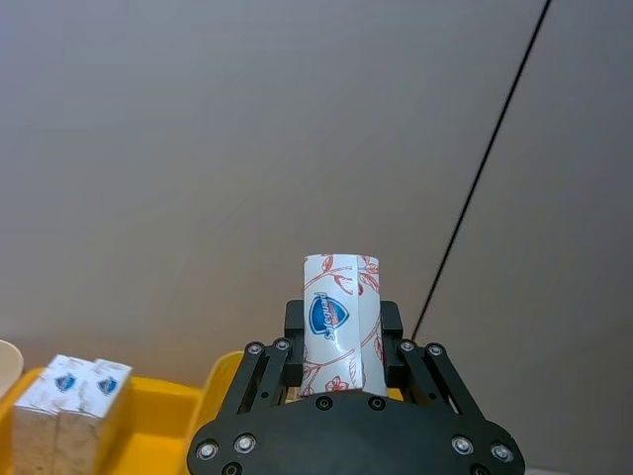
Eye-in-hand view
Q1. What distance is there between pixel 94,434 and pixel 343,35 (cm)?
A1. About 38.7cm

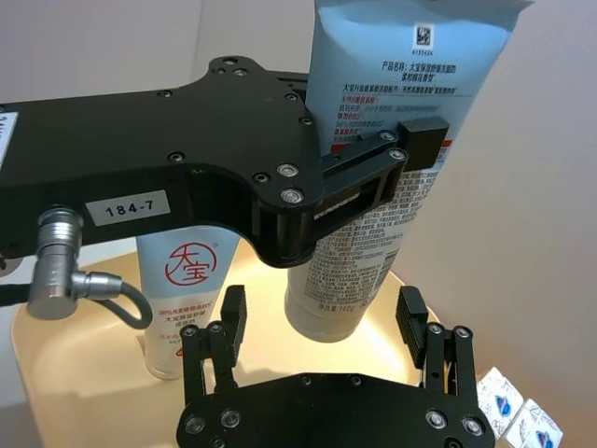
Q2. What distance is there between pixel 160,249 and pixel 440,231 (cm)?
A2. About 27.3cm

